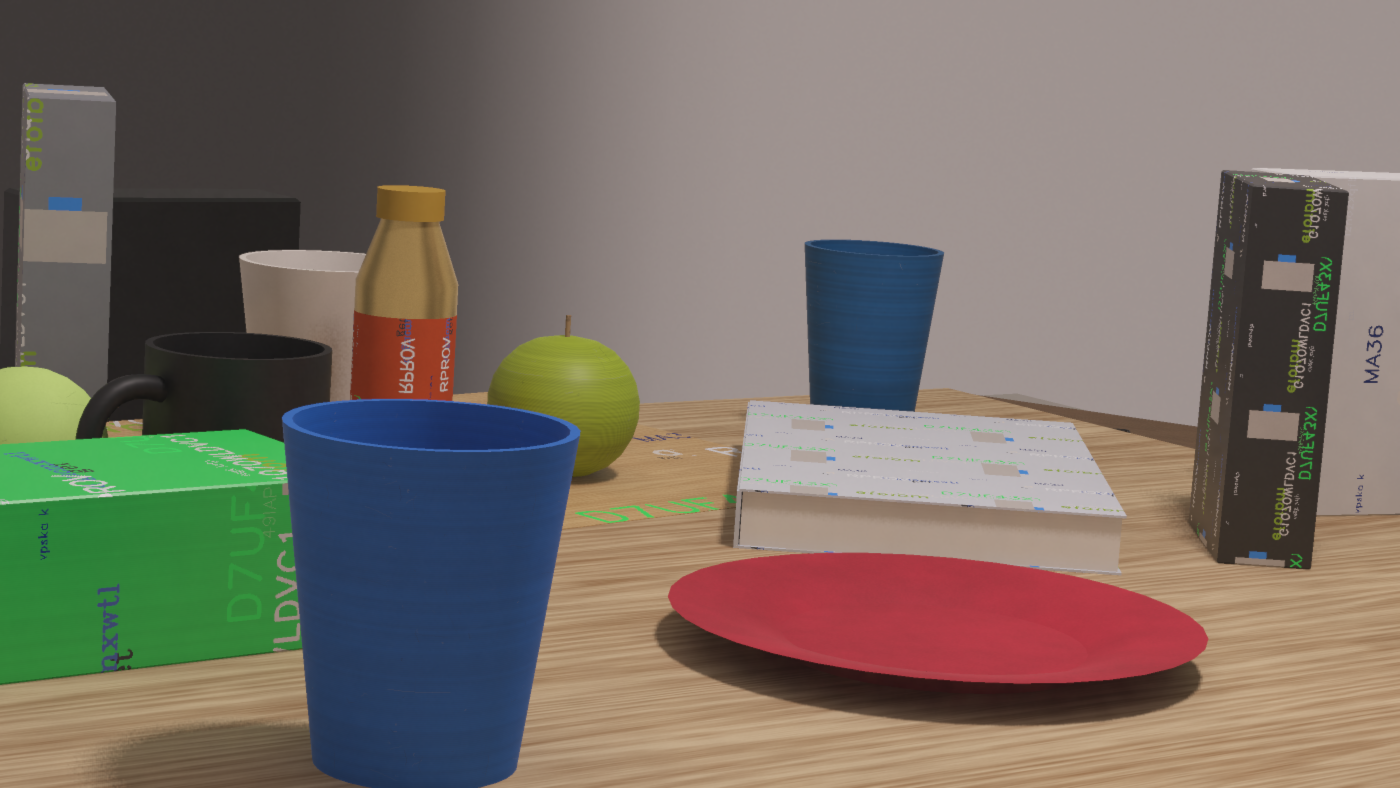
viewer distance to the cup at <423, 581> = 0.80 m.
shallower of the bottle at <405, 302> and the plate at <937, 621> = The plate.
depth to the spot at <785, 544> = 1.18 m.
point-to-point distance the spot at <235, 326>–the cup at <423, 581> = 2.25 m.
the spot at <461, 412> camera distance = 0.87 m.
